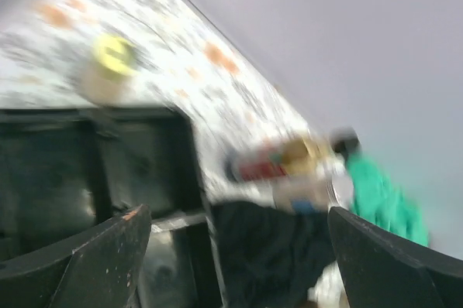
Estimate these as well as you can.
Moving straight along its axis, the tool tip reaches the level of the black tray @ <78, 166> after 0.19 meters.
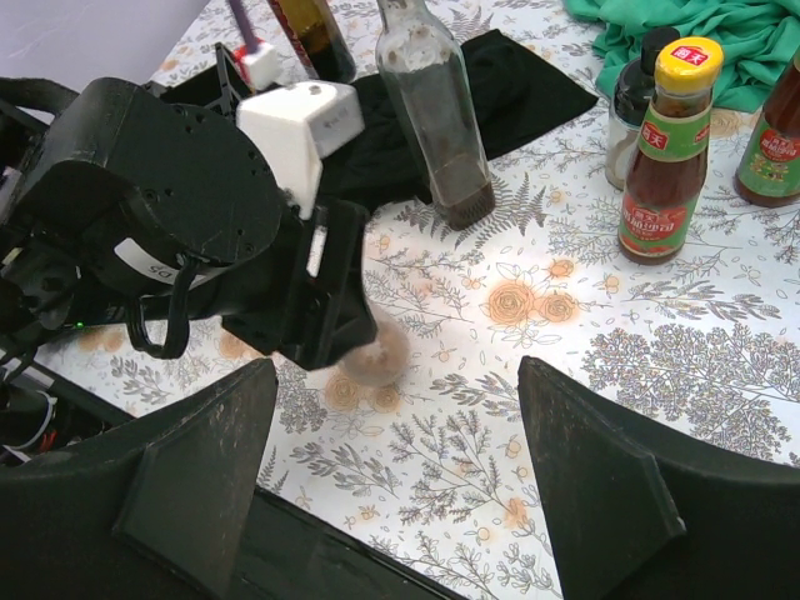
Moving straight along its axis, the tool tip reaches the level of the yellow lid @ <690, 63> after 0.19 meters.
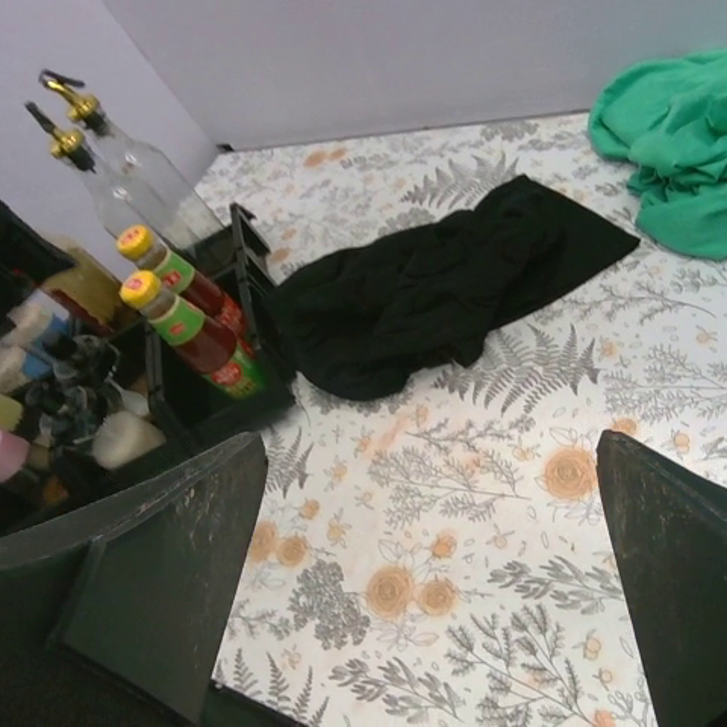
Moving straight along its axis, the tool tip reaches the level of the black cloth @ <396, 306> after 0.32 meters.
